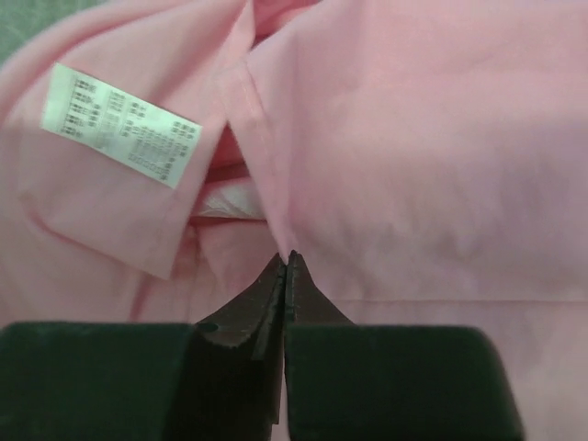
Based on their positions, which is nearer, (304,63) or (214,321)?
(214,321)

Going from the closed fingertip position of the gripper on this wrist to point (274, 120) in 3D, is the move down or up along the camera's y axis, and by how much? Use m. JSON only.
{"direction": "up", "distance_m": 0.057}

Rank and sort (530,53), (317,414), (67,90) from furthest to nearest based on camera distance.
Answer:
(67,90), (530,53), (317,414)

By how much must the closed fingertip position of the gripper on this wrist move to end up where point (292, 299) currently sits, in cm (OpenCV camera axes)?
(0.3, 0.3, -5.4)

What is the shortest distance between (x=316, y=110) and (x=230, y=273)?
0.083 metres

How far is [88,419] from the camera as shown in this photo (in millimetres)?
29

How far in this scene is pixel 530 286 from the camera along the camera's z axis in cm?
13.5

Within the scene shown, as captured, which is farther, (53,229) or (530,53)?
(53,229)

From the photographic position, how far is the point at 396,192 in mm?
139

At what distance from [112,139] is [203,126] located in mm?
42

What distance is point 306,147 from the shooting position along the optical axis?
0.479ft

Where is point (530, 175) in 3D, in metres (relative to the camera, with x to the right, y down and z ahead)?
(0.082, -0.016, 0.128)

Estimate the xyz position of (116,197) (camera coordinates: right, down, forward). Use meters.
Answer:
(-0.082, -0.009, 0.160)

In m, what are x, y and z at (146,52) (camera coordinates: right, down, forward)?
(-0.065, -0.070, 0.150)

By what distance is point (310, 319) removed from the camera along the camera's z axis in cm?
8.2

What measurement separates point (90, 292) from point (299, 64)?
14.9 cm

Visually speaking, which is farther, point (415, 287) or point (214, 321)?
point (415, 287)

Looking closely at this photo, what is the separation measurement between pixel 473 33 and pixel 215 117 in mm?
103

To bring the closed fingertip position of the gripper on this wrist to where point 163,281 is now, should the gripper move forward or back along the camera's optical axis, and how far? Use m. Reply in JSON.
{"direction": "forward", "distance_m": 0.031}

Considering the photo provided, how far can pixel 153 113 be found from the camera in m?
0.154

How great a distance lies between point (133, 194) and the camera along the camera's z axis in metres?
0.158

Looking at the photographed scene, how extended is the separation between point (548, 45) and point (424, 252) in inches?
3.29

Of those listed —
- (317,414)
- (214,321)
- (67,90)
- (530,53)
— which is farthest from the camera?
(67,90)

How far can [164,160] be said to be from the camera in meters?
0.154

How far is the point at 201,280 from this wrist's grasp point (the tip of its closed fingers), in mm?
52

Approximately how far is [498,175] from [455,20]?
0.189 feet

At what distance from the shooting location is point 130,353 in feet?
0.106
